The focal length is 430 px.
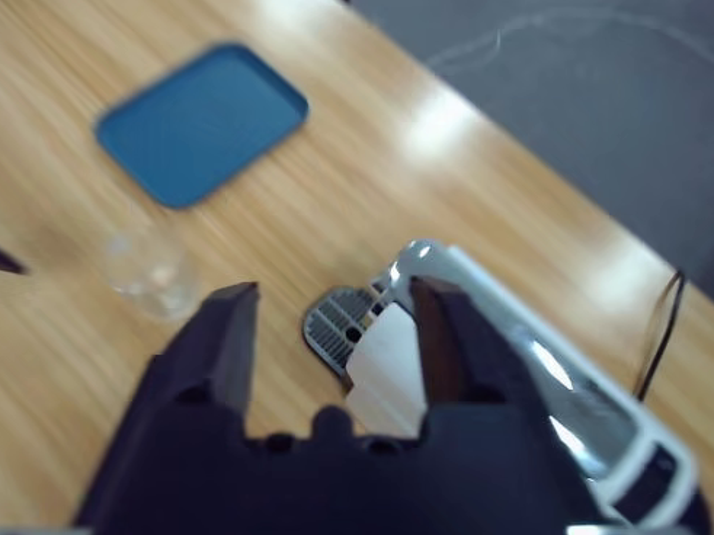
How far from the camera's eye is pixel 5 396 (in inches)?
15.37

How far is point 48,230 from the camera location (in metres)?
0.464

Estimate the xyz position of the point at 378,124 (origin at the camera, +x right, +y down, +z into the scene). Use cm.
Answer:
(2.8, -18.8, 59.2)

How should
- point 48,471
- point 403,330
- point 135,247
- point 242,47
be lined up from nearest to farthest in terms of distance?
point 403,330 → point 48,471 → point 135,247 → point 242,47

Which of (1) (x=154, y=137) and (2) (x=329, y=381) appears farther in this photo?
(1) (x=154, y=137)

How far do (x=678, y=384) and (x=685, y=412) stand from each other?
0.031m

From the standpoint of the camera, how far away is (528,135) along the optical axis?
1.635 metres

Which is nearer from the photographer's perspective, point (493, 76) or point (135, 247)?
point (135, 247)

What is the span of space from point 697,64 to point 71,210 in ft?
8.010

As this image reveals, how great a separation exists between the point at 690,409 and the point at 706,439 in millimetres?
35

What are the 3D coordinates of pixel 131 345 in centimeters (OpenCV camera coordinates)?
(-23.4, 8.0, 43.0)

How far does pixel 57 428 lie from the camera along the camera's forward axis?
0.387m

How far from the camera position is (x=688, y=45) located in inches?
79.02

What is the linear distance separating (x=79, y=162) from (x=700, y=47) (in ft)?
8.264

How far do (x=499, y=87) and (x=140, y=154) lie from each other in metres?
1.533

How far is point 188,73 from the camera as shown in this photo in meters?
0.576

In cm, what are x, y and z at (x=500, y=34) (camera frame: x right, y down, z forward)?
(57.2, -92.9, 184.7)

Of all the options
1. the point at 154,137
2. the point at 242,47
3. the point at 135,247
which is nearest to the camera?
the point at 135,247

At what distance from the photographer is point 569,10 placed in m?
1.975

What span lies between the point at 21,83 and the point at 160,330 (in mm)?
378

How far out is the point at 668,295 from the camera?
0.549 metres

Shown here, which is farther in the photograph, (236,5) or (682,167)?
(682,167)

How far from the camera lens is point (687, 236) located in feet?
5.096
